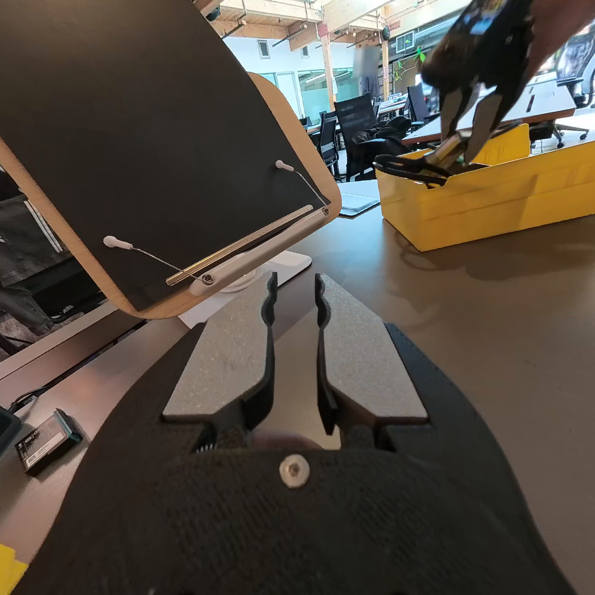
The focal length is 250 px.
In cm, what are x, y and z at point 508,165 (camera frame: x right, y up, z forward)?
(24.8, 15.6, 29.4)

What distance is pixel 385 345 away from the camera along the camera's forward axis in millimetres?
85

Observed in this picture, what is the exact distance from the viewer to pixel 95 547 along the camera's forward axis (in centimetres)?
4.1

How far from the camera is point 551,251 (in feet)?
1.008

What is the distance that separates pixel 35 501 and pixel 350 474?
11.72 inches

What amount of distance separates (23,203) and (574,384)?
1888mm

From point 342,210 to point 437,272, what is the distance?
1.086 ft

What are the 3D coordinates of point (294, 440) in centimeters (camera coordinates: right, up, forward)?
(-0.2, -11.1, 19.3)

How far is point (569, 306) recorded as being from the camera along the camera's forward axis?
235 millimetres

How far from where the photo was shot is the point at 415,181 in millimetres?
322

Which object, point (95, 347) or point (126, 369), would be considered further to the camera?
point (95, 347)

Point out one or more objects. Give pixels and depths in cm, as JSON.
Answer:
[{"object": "tilted wooden book stand", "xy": [135, 154], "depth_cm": 25.4}, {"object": "dark bench", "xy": [451, 322], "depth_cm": 25.3}]

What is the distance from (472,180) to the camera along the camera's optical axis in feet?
1.003

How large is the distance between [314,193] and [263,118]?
12.1 cm

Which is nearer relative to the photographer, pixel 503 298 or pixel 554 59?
pixel 503 298

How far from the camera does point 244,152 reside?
0.318 metres

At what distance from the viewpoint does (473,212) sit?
0.332 meters
